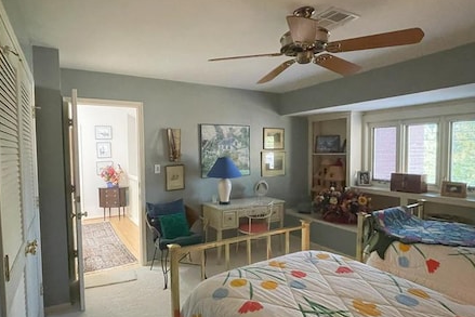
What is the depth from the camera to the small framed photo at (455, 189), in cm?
325.5
